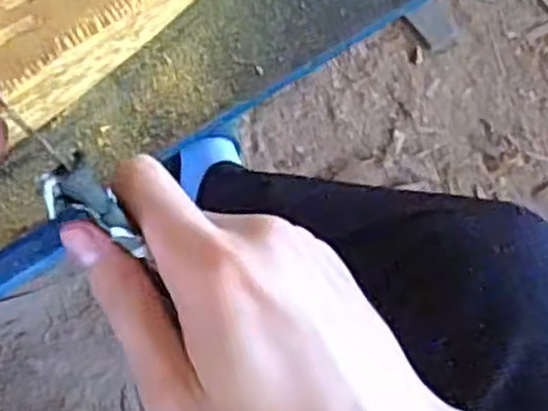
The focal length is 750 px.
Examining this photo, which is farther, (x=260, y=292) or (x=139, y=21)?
(x=139, y=21)

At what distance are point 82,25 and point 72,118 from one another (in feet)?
0.147

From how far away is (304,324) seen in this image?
23.3 centimetres

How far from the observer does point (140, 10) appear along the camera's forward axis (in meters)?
0.252

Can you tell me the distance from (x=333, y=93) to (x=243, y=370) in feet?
3.043

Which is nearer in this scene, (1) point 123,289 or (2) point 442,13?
(1) point 123,289

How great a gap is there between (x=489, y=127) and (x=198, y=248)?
3.190 feet

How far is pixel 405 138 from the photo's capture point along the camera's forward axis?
1.107 meters

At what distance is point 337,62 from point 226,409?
963 millimetres

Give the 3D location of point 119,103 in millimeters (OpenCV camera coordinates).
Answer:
(-58, -38, 275)

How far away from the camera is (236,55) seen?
0.286 m

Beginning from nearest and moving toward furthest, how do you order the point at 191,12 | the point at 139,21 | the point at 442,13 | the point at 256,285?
the point at 256,285 → the point at 139,21 → the point at 191,12 → the point at 442,13

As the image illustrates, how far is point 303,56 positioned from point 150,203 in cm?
9.3

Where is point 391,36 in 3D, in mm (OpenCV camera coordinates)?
(177, -261, 1173)

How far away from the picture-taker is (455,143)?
111.6 centimetres

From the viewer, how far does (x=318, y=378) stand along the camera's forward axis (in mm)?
231

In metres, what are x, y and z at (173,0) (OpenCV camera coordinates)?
(-0.037, -0.075, 0.267)

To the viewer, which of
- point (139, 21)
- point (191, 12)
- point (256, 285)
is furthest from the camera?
point (191, 12)

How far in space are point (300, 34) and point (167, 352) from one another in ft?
0.438

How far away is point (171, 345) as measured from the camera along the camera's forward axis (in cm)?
23.4

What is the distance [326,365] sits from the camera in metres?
0.233

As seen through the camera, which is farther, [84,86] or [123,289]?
[84,86]

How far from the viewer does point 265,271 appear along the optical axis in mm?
234
